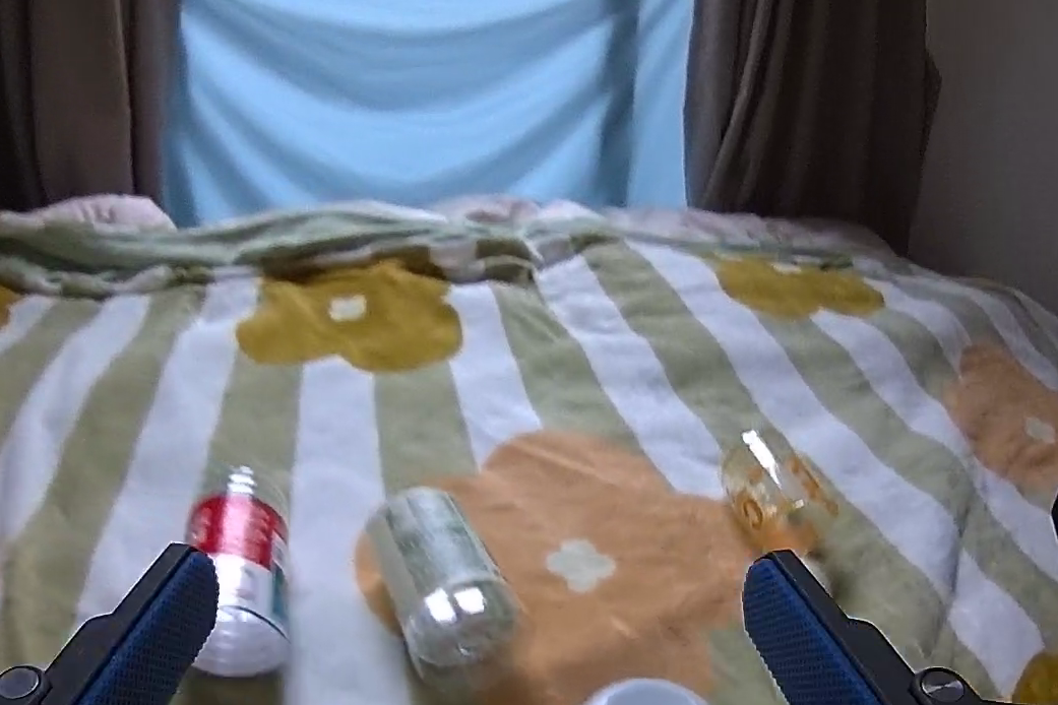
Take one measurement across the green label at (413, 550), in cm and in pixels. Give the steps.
Physical size ≈ 5.2 cm
Endpoints: (382, 563), (471, 528)
Size in the image = √((471 − 382)² + (563 − 528)²) = 96 px
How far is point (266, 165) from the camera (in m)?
1.13
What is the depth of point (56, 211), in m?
0.72
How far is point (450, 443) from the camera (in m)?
0.50
